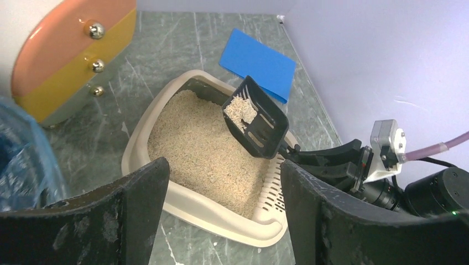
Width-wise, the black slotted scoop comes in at 112 mm.
